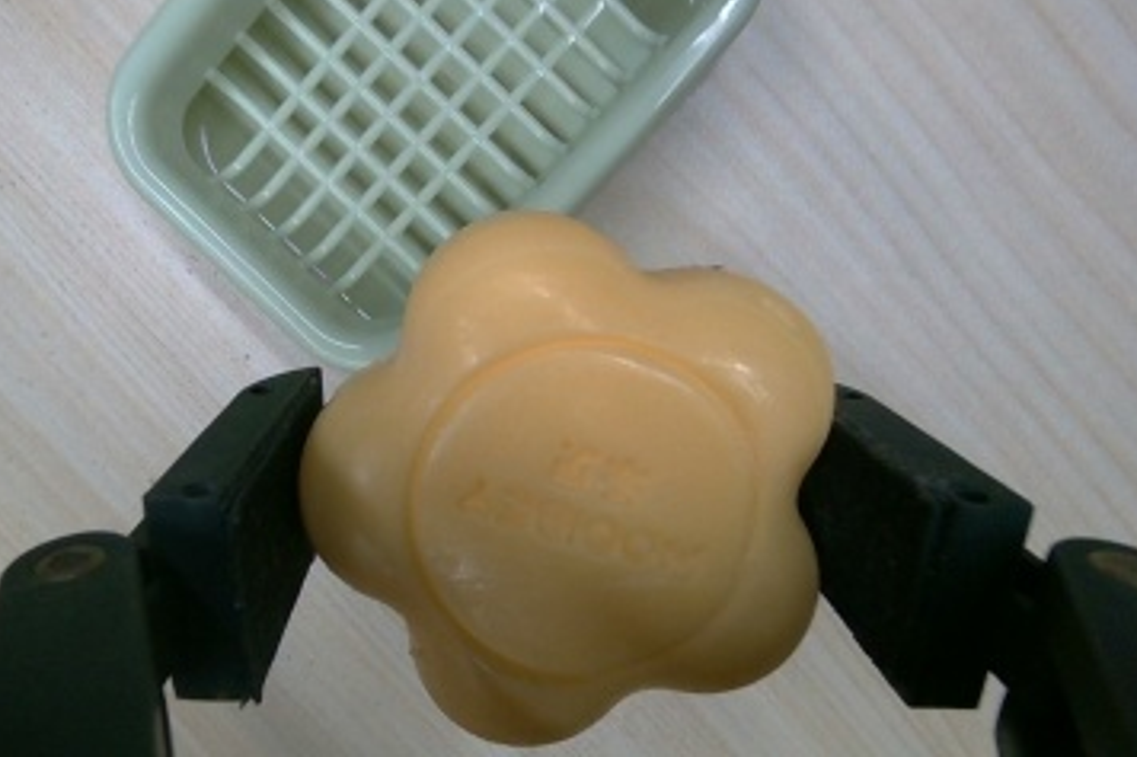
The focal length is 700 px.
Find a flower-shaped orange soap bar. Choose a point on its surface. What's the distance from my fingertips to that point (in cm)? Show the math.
Where the fingertips would meet: at (539, 413), depth ~ 11.2 cm
Flower-shaped orange soap bar: at (557, 461), depth ~ 7.1 cm
Ahead = object depth - fingertip depth = 7.1 - 11.2 = -4.1 cm
Right of the fingertips ~ -0.1 cm
Down from the fingertips ~ 0.2 cm
Distance = sqrt(ahead**2 + right**2 + down**2) = sqrt((-4.1)**2 + (-0.1)**2 + 0.2**2) = 4.1 cm
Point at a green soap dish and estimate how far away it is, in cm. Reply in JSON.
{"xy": [343, 119], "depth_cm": 15.2}
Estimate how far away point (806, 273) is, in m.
0.165
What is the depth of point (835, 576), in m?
0.081
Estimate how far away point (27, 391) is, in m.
0.179
